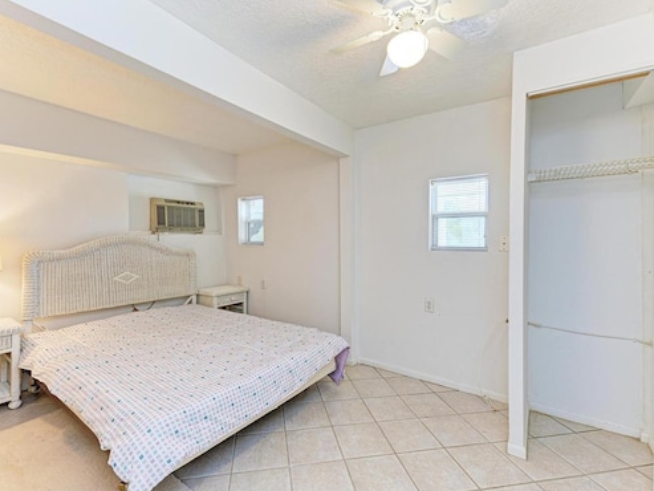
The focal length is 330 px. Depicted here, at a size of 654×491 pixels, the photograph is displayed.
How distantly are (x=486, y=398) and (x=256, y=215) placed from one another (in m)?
3.30

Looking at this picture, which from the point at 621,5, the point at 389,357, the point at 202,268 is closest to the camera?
the point at 621,5

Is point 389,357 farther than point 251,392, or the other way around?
point 389,357

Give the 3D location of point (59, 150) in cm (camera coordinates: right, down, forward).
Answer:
(-230, -81, 274)

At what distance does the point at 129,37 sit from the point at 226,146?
263cm

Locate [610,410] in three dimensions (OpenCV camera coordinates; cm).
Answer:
(201, 117, 248)

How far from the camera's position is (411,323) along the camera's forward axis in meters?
3.29

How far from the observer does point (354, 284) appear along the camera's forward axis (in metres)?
3.60

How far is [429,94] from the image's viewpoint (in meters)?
2.65

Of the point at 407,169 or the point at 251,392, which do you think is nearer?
the point at 251,392

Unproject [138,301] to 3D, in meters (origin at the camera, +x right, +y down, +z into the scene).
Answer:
(-2.05, 0.60, 3.54)

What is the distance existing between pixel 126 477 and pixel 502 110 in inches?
133

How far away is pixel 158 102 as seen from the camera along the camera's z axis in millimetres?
2655

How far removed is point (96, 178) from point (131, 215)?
0.58 m

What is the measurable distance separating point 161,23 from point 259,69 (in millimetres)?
709

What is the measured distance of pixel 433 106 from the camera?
2.90 m

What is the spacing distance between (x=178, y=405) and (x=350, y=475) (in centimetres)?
105

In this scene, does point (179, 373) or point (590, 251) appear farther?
point (590, 251)

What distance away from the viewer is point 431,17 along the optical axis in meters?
1.48

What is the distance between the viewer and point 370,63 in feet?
6.97

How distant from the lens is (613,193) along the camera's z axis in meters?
2.40

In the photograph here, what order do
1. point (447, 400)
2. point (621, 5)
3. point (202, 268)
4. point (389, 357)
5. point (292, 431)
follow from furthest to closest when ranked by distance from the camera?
point (202, 268), point (389, 357), point (447, 400), point (292, 431), point (621, 5)

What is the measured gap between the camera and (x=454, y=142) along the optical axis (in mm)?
2973
